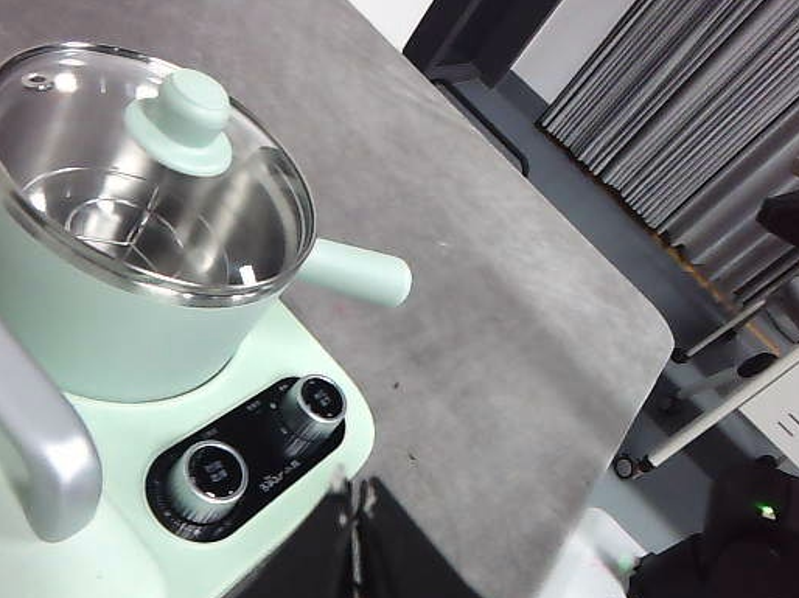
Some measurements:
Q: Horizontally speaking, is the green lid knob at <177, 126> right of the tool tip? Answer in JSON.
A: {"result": false}
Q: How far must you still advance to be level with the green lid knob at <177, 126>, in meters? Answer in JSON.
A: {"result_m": 0.207}
